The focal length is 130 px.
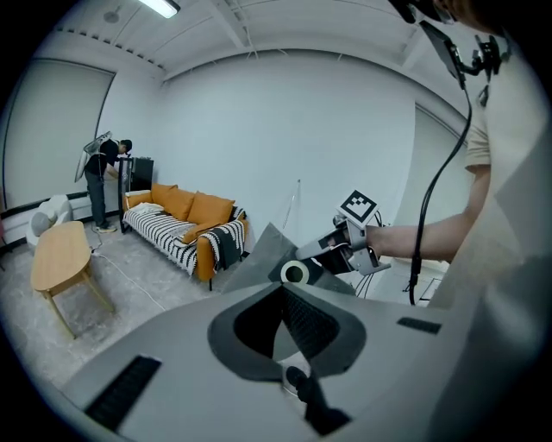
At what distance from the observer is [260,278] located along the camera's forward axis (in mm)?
284

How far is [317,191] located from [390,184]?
2.516 feet

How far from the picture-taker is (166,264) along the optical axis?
109.8cm

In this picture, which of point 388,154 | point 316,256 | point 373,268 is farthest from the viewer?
point 388,154

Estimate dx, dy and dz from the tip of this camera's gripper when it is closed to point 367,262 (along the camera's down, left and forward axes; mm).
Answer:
(21, -152, 90)

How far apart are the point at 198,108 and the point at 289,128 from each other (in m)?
1.398

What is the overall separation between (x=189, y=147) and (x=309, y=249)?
2.113 meters

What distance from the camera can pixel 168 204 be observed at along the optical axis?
1.382m

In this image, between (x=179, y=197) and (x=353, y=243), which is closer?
(x=353, y=243)

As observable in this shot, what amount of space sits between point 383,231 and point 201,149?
1986 mm

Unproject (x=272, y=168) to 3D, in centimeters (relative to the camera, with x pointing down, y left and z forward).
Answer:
(-54.0, 6.2, 131.7)

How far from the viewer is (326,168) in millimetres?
1191

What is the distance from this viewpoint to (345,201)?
8.97 inches

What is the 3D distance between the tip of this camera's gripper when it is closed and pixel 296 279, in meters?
0.164

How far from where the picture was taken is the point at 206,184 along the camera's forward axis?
5.078 ft

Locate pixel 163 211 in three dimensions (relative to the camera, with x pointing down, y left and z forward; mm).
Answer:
(-118, 1492, 1380)

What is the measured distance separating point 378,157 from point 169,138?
2898mm

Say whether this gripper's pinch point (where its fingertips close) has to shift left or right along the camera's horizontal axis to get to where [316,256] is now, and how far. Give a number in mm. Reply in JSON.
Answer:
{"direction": "right", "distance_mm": 70}

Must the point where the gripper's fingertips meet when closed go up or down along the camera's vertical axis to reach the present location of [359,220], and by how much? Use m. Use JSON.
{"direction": "up", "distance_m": 0.053}

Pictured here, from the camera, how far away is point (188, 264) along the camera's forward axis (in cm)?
89.3

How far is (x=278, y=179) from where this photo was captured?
132.7 cm

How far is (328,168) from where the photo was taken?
118.7 centimetres

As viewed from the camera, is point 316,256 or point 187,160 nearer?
point 316,256

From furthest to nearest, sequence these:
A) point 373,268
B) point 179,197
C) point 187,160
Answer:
1. point 187,160
2. point 179,197
3. point 373,268

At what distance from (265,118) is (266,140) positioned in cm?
25.8

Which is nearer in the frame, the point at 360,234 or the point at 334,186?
the point at 360,234

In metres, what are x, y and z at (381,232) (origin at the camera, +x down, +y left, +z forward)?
(0.024, -0.198, 0.211)
